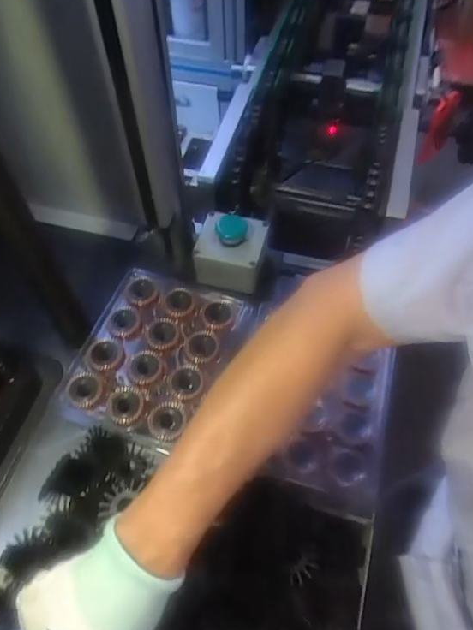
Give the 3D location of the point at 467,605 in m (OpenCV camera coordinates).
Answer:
(0.186, 0.235, 0.396)

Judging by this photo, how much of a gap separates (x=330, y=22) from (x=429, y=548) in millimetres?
1279

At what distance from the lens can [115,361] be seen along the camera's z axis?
509 millimetres

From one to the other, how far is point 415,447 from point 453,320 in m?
0.509

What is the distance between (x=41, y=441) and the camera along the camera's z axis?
1.703 ft

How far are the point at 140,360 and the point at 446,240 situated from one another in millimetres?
328

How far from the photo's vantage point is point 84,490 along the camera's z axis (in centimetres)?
49.2

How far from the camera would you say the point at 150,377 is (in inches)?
19.69

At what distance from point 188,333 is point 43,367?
7.25 inches

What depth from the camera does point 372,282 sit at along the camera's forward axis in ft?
1.035

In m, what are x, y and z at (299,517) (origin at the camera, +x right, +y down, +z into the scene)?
(0.062, 0.198, 0.477)

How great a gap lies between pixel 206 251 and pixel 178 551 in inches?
13.61

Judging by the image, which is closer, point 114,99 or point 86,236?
point 114,99

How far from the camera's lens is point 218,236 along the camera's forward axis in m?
0.581

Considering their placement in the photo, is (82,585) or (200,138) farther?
(200,138)

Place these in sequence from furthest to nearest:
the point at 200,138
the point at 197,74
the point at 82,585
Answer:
the point at 197,74
the point at 200,138
the point at 82,585

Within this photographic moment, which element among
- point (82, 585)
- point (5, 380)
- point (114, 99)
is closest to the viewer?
point (82, 585)

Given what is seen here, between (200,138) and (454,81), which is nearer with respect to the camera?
(200,138)

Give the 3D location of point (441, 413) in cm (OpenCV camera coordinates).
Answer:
(31.0, 14.8, 74.0)

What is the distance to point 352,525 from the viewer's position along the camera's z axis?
0.504 metres

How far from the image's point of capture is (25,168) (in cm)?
64.8

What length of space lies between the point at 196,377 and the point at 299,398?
18.6 centimetres

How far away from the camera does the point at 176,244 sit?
63.4cm
